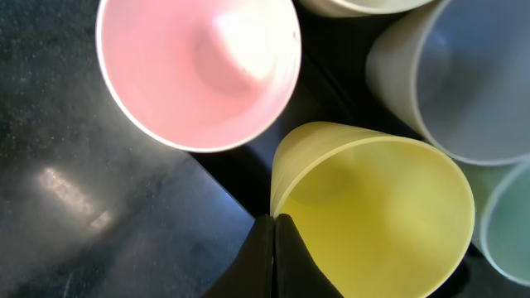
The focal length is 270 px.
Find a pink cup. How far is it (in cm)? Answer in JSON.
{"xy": [199, 70], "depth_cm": 16.4}
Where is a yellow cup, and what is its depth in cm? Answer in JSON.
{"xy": [373, 216], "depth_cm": 14.7}
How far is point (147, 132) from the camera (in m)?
0.101
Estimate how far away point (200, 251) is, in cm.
23.1
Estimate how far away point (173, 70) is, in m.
0.137
